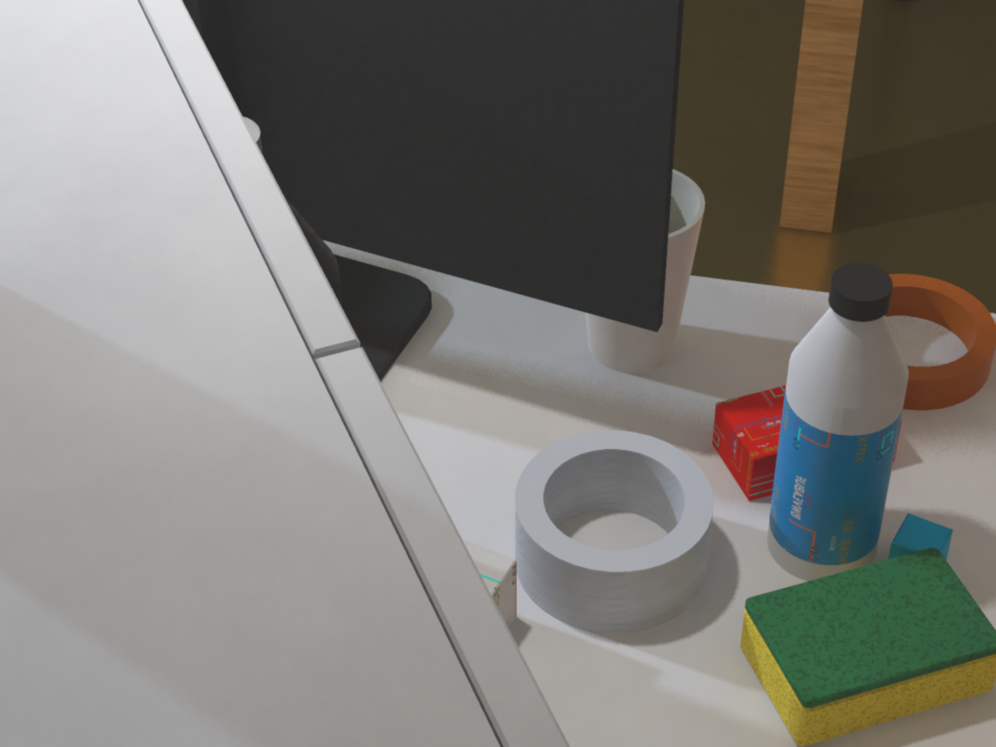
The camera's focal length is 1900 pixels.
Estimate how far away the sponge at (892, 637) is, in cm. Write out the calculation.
True size ≈ 11.9 cm
Endpoints: (758, 677), (982, 611)
Size in the image = √((982 - 758)² + (677 - 611)²) = 234 px
Distance = focal length × true size / size in the image = 1900 × 11.9 / 234 = 96.6 cm
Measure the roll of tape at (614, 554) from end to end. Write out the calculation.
True size ≈ 11.6 cm
Endpoints: (614, 430), (614, 632)
Size in the image = 632 - 430 = 202 px
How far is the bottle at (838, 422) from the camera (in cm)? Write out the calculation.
True size ≈ 5.9 cm
Endpoints: (782, 412), (897, 433)
Size in the image = √((897 - 782)² + (433 - 412)²) = 117 px
Distance = focal length × true size / size in the image = 1900 × 5.9 / 117 = 95.8 cm
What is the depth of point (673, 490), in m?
1.040
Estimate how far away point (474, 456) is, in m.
1.113
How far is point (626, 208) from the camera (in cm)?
100.2
